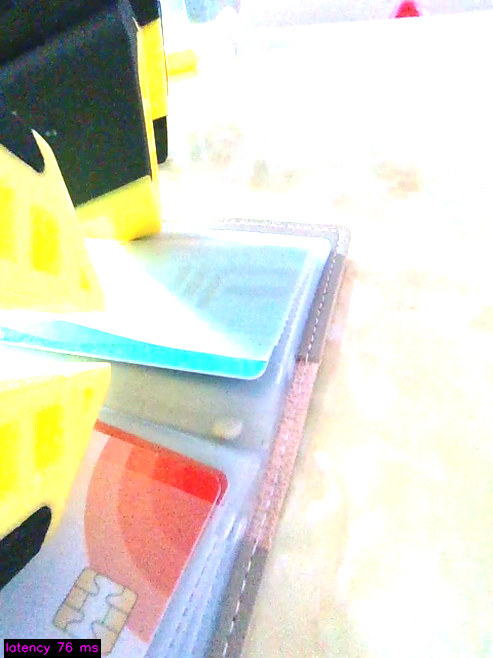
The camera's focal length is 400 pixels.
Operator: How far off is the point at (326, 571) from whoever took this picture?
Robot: 7.1 cm
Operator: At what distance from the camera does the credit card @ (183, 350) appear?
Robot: 10.0 cm
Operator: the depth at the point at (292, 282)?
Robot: 11.4 cm
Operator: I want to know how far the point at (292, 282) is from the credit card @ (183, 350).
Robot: 3.7 cm
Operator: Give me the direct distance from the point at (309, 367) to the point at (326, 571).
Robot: 4.7 cm
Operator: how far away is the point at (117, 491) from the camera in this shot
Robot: 8.0 cm
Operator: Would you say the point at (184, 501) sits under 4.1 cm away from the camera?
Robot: No
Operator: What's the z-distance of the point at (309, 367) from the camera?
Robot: 10.4 cm
